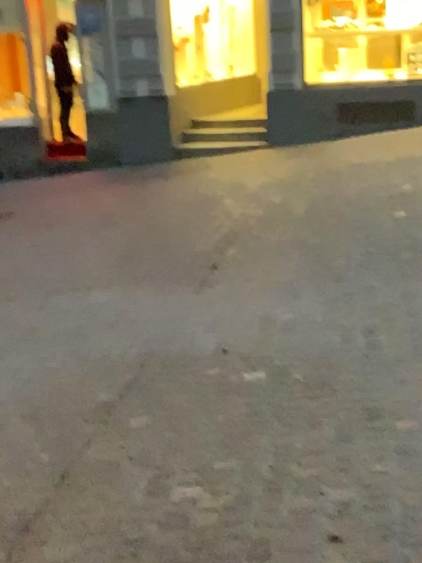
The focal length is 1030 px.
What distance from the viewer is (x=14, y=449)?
13.0 feet

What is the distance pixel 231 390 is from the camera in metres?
4.24

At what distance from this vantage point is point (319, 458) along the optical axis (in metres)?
3.37

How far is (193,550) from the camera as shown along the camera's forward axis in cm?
288

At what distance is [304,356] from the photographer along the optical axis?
179 inches
